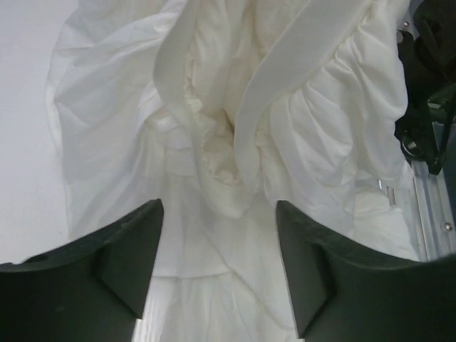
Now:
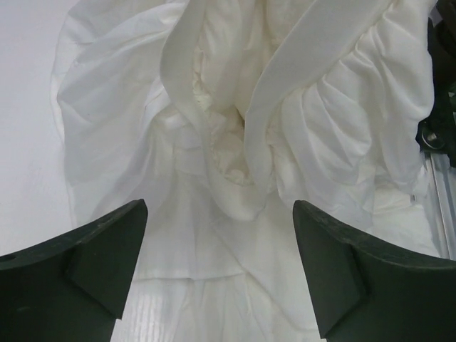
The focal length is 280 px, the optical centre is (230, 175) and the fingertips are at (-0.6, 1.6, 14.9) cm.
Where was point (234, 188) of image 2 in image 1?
[223, 187]
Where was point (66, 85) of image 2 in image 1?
[63, 88]
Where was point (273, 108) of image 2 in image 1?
[262, 112]
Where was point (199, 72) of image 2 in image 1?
[190, 77]
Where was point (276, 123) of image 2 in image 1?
[265, 126]
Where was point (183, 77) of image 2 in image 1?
[175, 81]
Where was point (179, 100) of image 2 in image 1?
[171, 103]
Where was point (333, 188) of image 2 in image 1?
[317, 189]
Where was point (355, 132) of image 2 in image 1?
[338, 134]
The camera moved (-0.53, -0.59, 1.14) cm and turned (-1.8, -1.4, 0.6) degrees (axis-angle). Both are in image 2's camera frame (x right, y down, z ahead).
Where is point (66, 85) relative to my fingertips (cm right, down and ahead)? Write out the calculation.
Same point in image 1: (63, 88)
Lens distortion: small
With the camera's turn undone = (63, 88) rotated by (1.8, 1.4, -0.6) degrees = (70, 81)
Disparity in x = 70 - 66 = 4 px, too small to triangulate
Estimated depth ~ 18.8 cm
Right of the camera = (x - centre x) * depth / focal length = (66 - 230) * 18.8 / 280 = -11.0 cm
Down from the camera = (y - centre y) * depth / focal length = (85 - 175) * 18.8 / 280 = -6.0 cm
Offset = (right, down, depth) - fingertips = (-11.0, -6.0, 18.8) - (-0.6, 1.6, 14.9) = (-10.4, -7.6, 3.9) cm
Is that point where the fingertips would close? no
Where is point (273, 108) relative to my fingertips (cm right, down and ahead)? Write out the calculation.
Same point in image 1: (262, 112)
Lens distortion: small
With the camera's turn undone = (262, 112) rotated by (1.8, 1.4, -0.6) degrees = (269, 102)
Disparity in y = 102 - 108 = -6 px, too small to triangulate
Estimated depth ~ 15.7 cm
Right of the camera = (x - centre x) * depth / focal length = (273 - 230) * 15.7 / 280 = 2.4 cm
Down from the camera = (y - centre y) * depth / focal length = (108 - 175) * 15.7 / 280 = -3.8 cm
Offset = (right, down, depth) - fingertips = (2.4, -3.8, 15.7) - (-0.6, 1.6, 14.9) = (3.0, -5.4, 0.8) cm
Is that point where the fingertips would close? no
